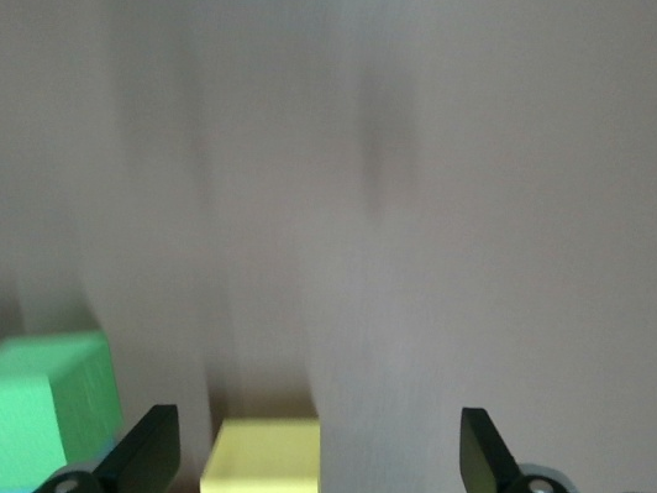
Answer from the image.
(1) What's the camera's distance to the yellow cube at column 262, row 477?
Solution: approximately 238 mm
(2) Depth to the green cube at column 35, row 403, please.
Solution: approximately 233 mm
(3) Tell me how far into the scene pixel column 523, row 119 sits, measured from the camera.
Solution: approximately 271 mm
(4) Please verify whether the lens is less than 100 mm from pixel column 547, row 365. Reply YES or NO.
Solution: NO
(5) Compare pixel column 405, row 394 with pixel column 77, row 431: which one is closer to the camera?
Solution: pixel column 77, row 431
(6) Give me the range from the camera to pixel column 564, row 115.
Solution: approximately 270 mm
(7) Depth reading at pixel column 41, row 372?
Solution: approximately 249 mm
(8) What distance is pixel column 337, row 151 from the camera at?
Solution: approximately 275 mm
